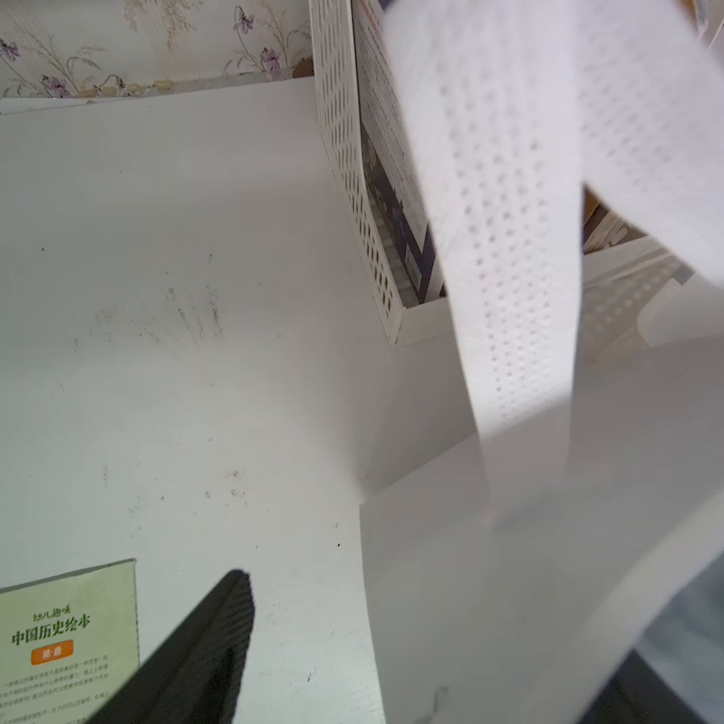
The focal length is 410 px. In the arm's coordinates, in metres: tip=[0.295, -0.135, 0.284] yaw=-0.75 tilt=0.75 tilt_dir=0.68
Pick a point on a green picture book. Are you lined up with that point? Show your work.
Green picture book: at (25, 654)
Spot straight below the gripper: (353, 507)
Error right in the image ≈ -0.245 m
Error up in the image ≈ -0.097 m
Image right, in the arm's axes = (cos(yaw), sin(yaw)) = (cos(-0.75), sin(-0.75)) = (0.732, -0.682)
Image up, in the arm's axes = (-sin(yaw), cos(yaw)) = (0.682, 0.732)
Move = error right × image right + error up × image up = -0.245 × (0.732, -0.682) + (-0.097) × (0.682, 0.732) = (-0.245, 0.096) m
New position = tip + move = (0.295, -0.135) + (-0.245, 0.096) = (0.050, -0.039) m
Distance to move = √((-0.245)² + 0.096²) = 0.263 m
Lined up (within 0.02 m)? 0.263 ≥ 0.02, so no
